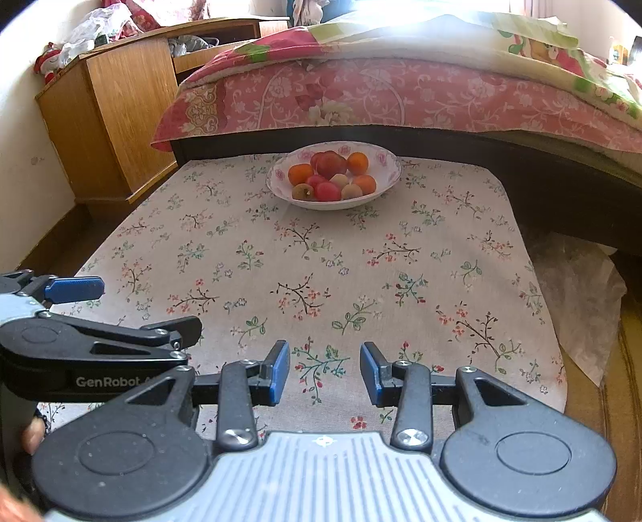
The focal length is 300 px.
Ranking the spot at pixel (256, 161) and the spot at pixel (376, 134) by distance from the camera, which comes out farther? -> the spot at pixel (256, 161)
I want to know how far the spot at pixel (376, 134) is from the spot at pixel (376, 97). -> around 2.4 inches
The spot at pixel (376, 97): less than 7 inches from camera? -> nope
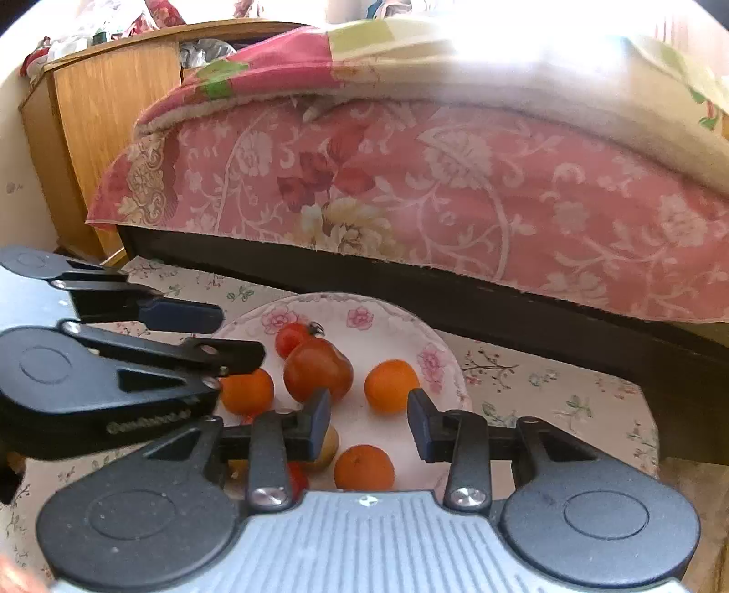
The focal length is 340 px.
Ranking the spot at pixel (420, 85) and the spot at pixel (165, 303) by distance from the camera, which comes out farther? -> the spot at pixel (420, 85)
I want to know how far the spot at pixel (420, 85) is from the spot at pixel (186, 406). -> around 8.6 inches
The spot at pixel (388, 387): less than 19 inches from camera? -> yep
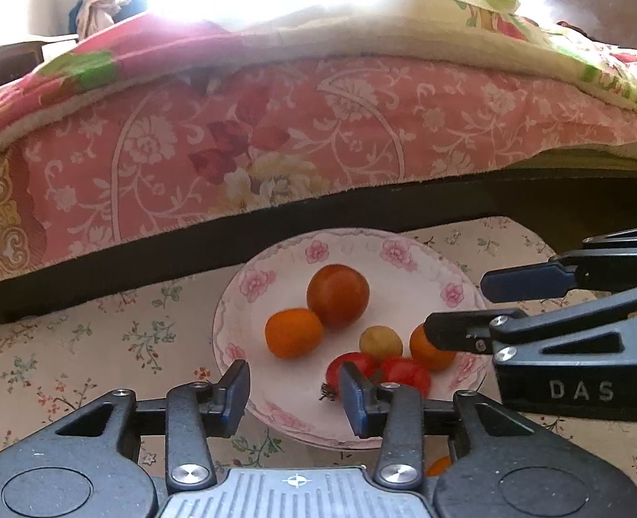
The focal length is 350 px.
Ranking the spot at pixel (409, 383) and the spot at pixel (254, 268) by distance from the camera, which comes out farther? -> the spot at pixel (254, 268)
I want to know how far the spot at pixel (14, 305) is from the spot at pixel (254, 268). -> around 9.8 inches
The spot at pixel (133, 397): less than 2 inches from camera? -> nope
